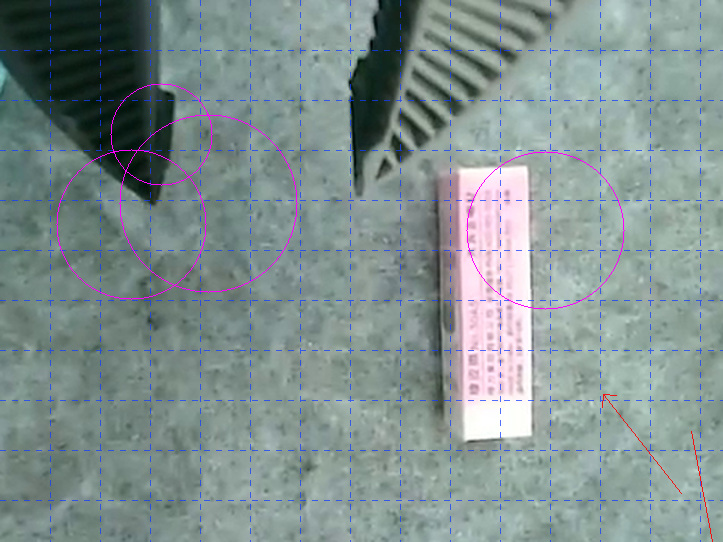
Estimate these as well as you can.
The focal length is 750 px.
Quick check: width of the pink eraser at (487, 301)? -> About 19 mm.
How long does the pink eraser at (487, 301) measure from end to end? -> About 60 mm, I think.
